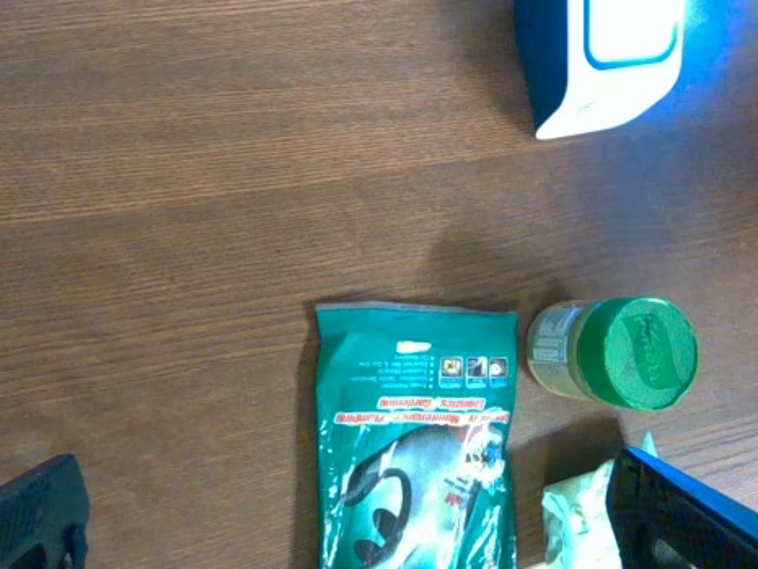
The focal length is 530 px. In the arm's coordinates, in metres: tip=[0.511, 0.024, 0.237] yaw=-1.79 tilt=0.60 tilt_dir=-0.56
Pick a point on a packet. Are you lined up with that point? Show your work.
Packet: at (416, 364)
Spot straight below the gripper: (261, 384)
Error right in the picture ≈ 0.096 m
Error up in the picture ≈ 0.013 m
Picture right, in the arm's axes = (cos(yaw), sin(yaw)) = (cos(-1.79), sin(-1.79)) = (-0.217, -0.976)
Picture up, in the arm's axes = (-sin(yaw), cos(yaw)) = (0.976, -0.217)
Move = error right × picture right + error up × picture up = 0.096 × (-0.217, -0.976) + 0.013 × (0.976, -0.217) = (-0.008, -0.097) m
New position = tip + move = (0.511, 0.024) + (-0.008, -0.097) = (0.503, -0.073) m
Length of the move = √((-0.008)² + (-0.097)²) = 0.097 m
Lined up (within 0.02 m)? 0.097 ≥ 0.02, so no
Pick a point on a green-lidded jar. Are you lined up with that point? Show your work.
Green-lidded jar: at (612, 348)
Spot straight below the gripper: (261, 384)
Error right in the picture ≈ 0.191 m
Error up in the picture ≈ 0.024 m
Picture right, in the arm's axes = (cos(yaw), sin(yaw)) = (cos(-1.79), sin(-1.79)) = (-0.217, -0.976)
Picture up, in the arm's axes = (-sin(yaw), cos(yaw)) = (0.976, -0.217)
Move = error right × picture right + error up × picture up = 0.191 × (-0.217, -0.976) + 0.024 × (0.976, -0.217) = (-0.018, -0.192) m
New position = tip + move = (0.511, 0.024) + (-0.018, -0.192) = (0.493, -0.168) m
Length of the move = √((-0.018)² + (-0.192)²) = 0.193 m
Lined up (within 0.02 m)? 0.193 ≥ 0.02, so no
